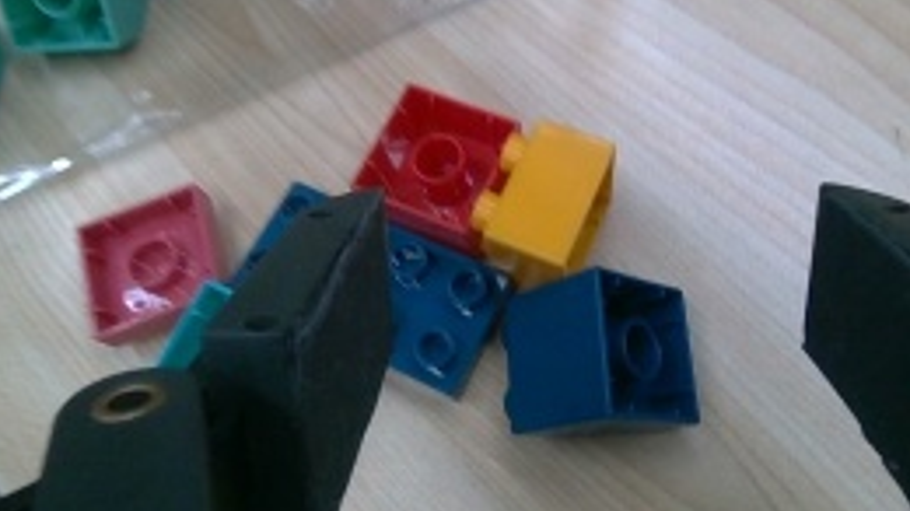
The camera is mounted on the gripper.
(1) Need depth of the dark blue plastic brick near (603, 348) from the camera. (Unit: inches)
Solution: Roughly 6.2 inches.
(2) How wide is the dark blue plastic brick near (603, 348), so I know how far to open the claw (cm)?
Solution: The dark blue plastic brick near (603, 348): about 4.0 centimetres.
